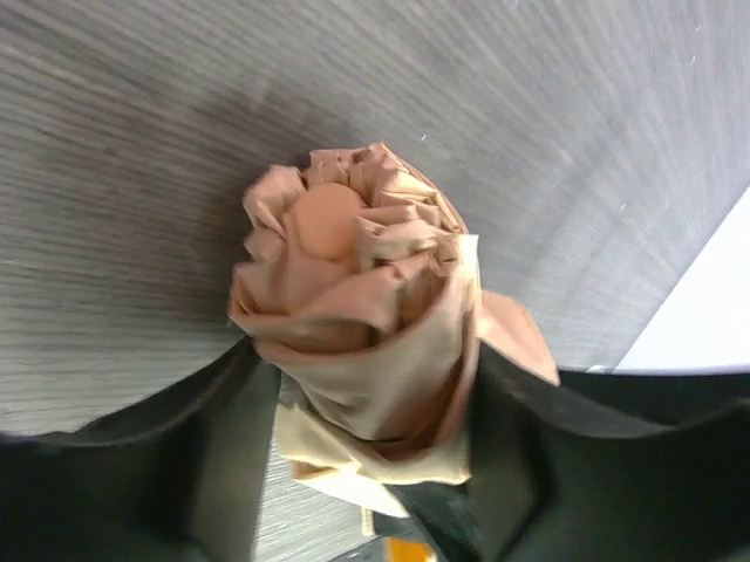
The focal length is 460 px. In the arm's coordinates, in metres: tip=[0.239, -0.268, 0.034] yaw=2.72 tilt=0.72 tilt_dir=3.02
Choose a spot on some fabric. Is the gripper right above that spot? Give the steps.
Fabric: pixel (358, 297)
Where the gripper would land: (325, 305)
Error right in the picture ≈ -0.021 m (as if seen from straight overhead; perspective puts the point's pixel right of the landing spot)
Error up in the picture ≈ 0.045 m
Picture right, in the arm's axes = (cos(yaw), sin(yaw)) = (cos(2.72), sin(2.72)) = (-0.912, 0.409)
Picture up, in the arm's axes = (-sin(yaw), cos(yaw)) = (-0.409, -0.912)
Move = error right · picture right + error up · picture up = -0.021 · (-0.912, 0.409) + 0.045 · (-0.409, -0.912) = (0.001, -0.050) m
Target = tip + move = (0.239, -0.268) + (0.001, -0.050) = (0.240, -0.318) m
Length of the move = √(0.001² + (-0.050)²) = 0.050 m
Lined up (within 0.02 m)? 0.050 ≥ 0.02, so no
